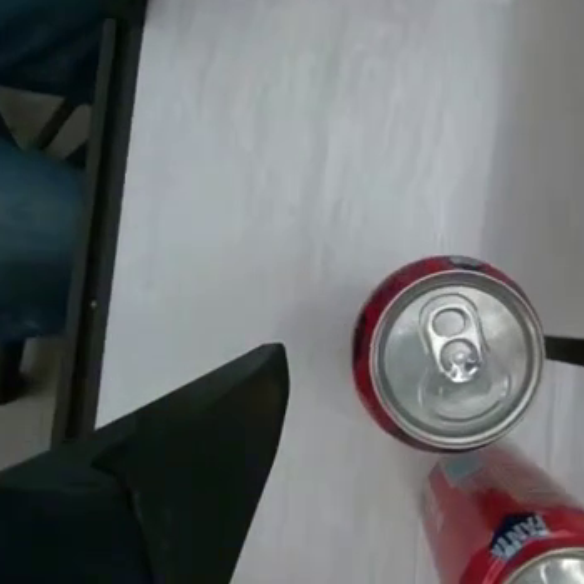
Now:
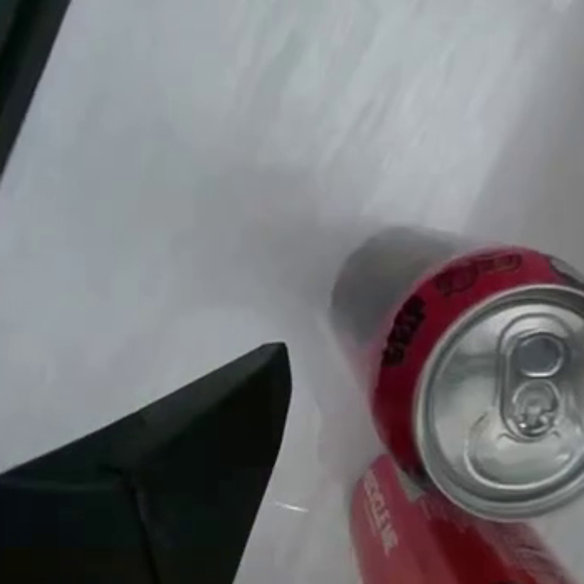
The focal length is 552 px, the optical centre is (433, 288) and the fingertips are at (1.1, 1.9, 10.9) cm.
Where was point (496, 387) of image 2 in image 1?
[427, 353]
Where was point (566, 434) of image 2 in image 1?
[495, 375]
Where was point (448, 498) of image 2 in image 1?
[424, 441]
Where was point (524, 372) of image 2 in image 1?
[444, 337]
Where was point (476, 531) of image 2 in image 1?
[491, 485]
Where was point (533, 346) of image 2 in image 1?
[444, 317]
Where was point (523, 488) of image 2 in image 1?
[476, 421]
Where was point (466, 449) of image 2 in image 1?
[421, 403]
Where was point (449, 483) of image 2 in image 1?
[419, 431]
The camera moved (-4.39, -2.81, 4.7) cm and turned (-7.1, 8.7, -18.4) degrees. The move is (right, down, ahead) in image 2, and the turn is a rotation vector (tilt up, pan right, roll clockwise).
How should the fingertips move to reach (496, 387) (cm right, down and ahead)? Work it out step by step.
Same point in image 1: (427, 353)
Lens distortion: small
With the camera's turn undone = (427, 353) rotated by (7.1, -8.7, 18.4) degrees = (334, 267)
Parallax in x = 334 - 496 = -162 px
Pixels from centre = 334 - 433 = -99 px
Depth = (focal length * move right - pixels from centre * move ahead) / parallax = (552 * (-4.39) - (-99) * 4.7) / (-162) = (-2423.28 - (-465.3)) / (-162) = -1957.98 / (-162) = 12.1 cm
Right of the camera = (x - centre x) * depth / focal length = (496 - 433) * 12.1 / 552 = 1.4 cm
Down from the camera = (y - centre y) * depth / focal length = (387 - 288) * 12.1 / 552 = 2.2 cm
From the fingertips = (right, down, depth) - fingertips = (1.4, 2.2, 12.1) - (1.1, 1.9, 10.9) = (0.3, 0.3, 1.2) cm
Between the fingers? maybe
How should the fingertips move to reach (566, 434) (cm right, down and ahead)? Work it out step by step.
Same point in image 1: (495, 375)
Lens distortion: small
With the camera's turn undone = (495, 375) rotated by (7.1, -8.7, 18.4) degrees = (393, 308)
Parallax in x = 393 - 566 = -173 px
Pixels from centre = 393 - 433 = -40 px
Depth = (focal length * move right - pixels from centre * move ahead) / parallax = (552 * (-4.39) - (-40) * 4.7) / (-173) = (-2423.28 - (-188)) / (-173) = -2235.28 / (-173) = 12.9 cm
Right of the camera = (x - centre x) * depth / focal length = (566 - 433) * 12.9 / 552 = 3.1 cm
Down from the camera = (y - centre y) * depth / focal length = (434 - 288) * 12.9 / 552 = 3.4 cm
From the fingertips = (right, down, depth) - fingertips = (3.1, 3.4, 12.9) - (1.1, 1.9, 10.9) = (2.0, 1.5, 2.0) cm
Between the fingers? no
